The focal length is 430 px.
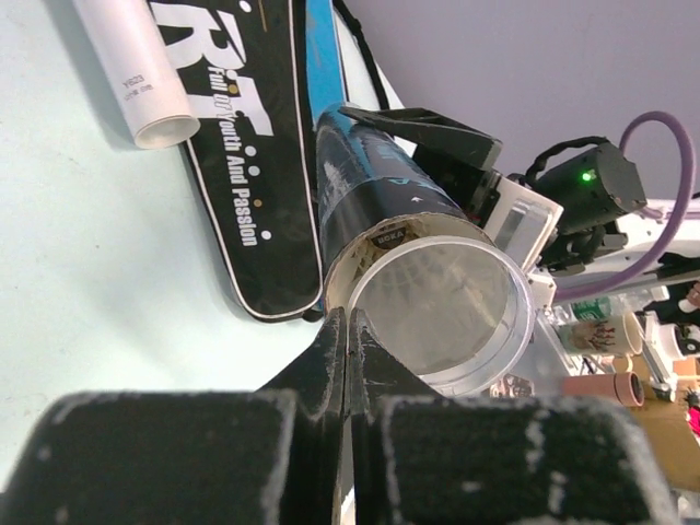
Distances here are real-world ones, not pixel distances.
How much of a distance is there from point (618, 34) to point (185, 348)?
73.1 cm

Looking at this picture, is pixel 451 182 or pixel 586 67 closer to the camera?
pixel 451 182

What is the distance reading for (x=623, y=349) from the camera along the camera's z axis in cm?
86.6

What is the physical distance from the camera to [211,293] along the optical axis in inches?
17.82

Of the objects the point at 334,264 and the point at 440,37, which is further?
the point at 440,37

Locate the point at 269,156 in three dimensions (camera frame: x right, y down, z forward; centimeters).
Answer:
(-10.1, -13.1, 51.3)

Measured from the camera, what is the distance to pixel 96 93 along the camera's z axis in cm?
42.7

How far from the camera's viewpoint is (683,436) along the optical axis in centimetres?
271.7

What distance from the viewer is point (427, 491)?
0.03 m

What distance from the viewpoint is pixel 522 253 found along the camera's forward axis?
0.839 ft

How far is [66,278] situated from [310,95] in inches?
15.76

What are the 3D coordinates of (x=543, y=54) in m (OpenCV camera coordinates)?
(0.307, -0.344, 0.688)

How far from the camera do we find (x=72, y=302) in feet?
1.20

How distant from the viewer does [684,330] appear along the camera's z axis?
127.8 centimetres

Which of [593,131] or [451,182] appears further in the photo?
[593,131]

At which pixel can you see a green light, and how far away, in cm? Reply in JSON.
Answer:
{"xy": [587, 176], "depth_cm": 30.3}

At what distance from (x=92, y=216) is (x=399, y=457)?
0.44m

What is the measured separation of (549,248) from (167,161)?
1.306 ft
